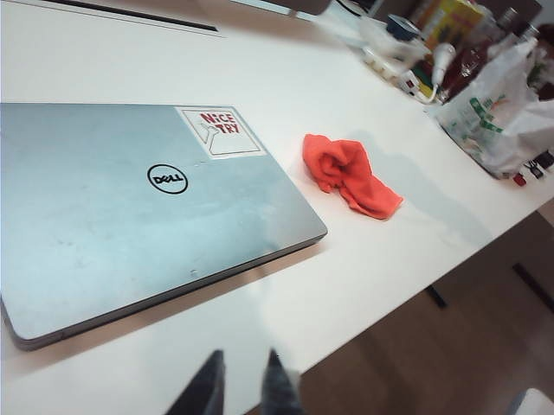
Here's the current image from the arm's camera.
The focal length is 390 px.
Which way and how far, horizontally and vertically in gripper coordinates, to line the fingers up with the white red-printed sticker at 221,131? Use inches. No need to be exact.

3 to the left; 3 down

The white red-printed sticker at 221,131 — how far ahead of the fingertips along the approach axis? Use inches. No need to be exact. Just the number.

17

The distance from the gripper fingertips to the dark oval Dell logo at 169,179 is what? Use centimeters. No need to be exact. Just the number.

33

